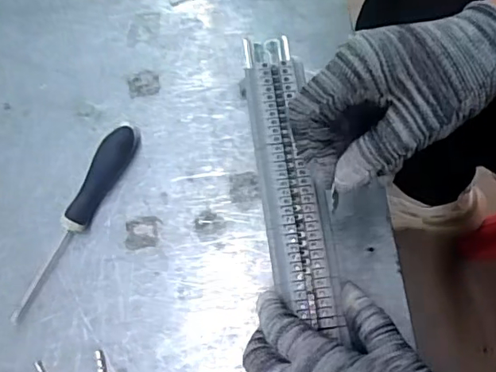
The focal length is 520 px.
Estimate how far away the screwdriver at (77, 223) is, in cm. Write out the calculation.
Opposite edges: (130, 126), (17, 324)
Actual size parallel to the image plane ≈ 16.5 cm
Size in pixels = √((130 − 17)² + (324 − 126)²) = 228 px
Distance = focal length × actual size / size in pixels = 520 × 16.5 / 228 = 37.6 cm
